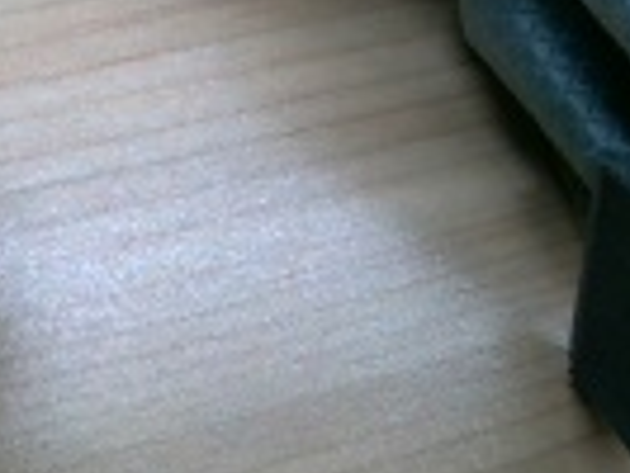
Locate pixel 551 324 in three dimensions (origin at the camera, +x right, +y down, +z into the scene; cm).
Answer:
(2.4, 0.9, 11.4)

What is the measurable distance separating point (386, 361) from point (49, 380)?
0.035 meters

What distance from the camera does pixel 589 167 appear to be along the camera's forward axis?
0.101 m

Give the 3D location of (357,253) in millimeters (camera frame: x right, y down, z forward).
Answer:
(4, 2, 114)

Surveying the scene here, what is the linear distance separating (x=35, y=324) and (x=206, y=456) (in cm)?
2.2

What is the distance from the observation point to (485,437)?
107mm

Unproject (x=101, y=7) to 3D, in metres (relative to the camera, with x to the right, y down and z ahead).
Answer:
(-0.027, -0.029, 0.125)

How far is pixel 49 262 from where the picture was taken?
10.9 cm

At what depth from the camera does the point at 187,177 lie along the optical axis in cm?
11.6

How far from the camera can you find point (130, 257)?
11.1 cm

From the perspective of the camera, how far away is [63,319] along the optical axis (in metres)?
0.107

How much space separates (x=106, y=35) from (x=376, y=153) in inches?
1.41

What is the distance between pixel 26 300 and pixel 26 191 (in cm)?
1.3

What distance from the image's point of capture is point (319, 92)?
123mm

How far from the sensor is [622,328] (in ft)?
0.294

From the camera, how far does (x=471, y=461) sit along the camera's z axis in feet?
0.347

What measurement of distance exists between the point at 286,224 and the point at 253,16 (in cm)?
2.9
